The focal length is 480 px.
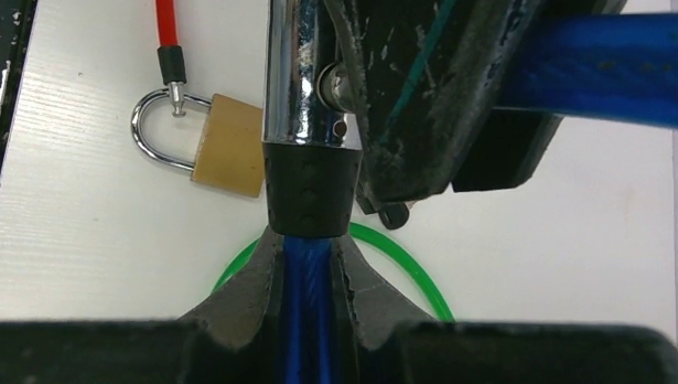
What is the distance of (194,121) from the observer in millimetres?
343

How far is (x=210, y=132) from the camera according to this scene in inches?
13.10

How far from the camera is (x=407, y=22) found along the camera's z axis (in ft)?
0.232

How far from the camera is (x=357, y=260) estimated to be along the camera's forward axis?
0.112 metres

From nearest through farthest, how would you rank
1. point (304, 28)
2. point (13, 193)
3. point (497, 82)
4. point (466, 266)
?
1. point (497, 82)
2. point (304, 28)
3. point (13, 193)
4. point (466, 266)

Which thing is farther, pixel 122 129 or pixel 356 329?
pixel 122 129

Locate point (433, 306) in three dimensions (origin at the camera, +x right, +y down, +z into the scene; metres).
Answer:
(0.081, 0.098, 0.417)

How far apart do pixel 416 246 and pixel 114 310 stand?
9.69 inches

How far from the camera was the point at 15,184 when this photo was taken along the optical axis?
289 mm

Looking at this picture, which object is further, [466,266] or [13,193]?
[466,266]

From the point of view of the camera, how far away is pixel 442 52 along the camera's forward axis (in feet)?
0.219

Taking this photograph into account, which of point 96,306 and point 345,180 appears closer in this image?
point 345,180

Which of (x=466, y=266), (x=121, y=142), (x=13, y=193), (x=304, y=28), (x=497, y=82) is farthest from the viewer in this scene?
(x=466, y=266)

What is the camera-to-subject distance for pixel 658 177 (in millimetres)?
597

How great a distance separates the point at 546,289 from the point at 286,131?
0.456 meters

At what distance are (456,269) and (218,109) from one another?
0.838ft

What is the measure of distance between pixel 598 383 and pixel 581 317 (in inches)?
21.49

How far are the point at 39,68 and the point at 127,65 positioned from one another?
55mm

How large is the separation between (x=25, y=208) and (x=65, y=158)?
1.54 inches

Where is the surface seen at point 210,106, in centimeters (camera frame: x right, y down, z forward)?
(-9.4, -6.2, 34.0)

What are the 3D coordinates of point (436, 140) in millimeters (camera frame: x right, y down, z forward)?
(14, -8, 72)

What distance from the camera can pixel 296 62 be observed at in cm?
10.7

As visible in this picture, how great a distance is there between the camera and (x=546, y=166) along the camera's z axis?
1.665 ft
